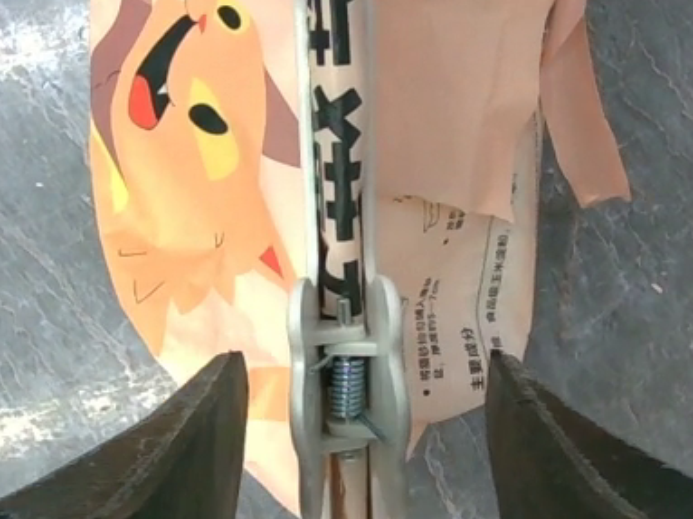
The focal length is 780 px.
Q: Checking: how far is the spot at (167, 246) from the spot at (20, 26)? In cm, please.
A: 12.8 cm
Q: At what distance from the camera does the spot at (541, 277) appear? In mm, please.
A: 299 mm
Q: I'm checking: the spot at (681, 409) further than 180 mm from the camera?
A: yes
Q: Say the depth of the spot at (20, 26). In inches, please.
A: 11.4 in
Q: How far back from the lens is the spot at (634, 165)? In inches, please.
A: 11.7 in
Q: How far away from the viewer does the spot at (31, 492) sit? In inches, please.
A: 3.4 in
